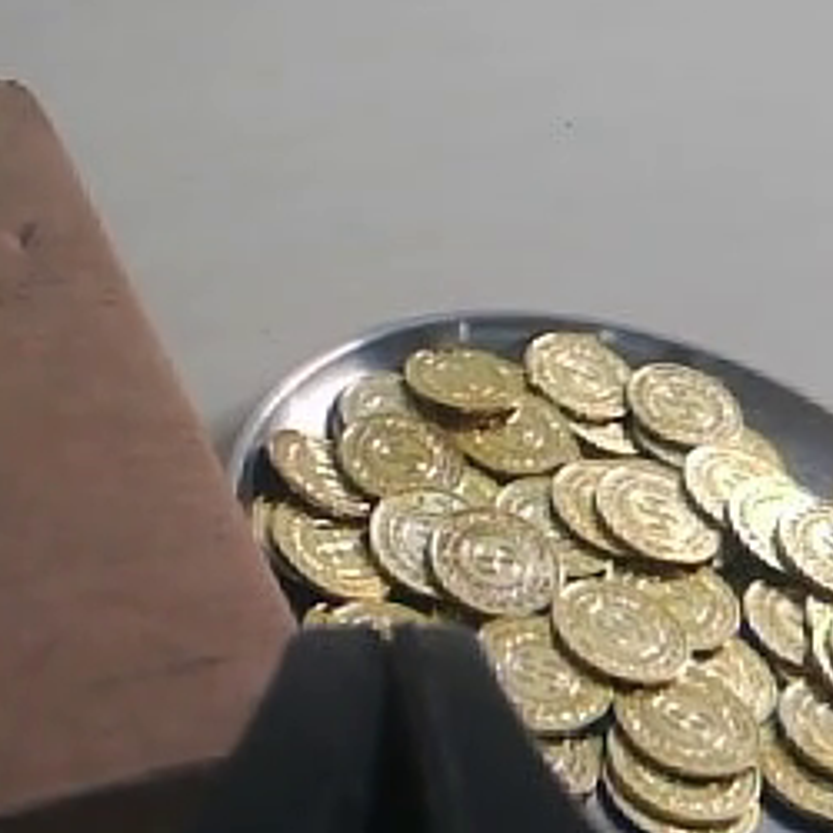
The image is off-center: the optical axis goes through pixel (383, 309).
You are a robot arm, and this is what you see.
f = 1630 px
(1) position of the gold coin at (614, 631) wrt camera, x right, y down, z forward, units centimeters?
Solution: [5.6, 7.7, 39.6]
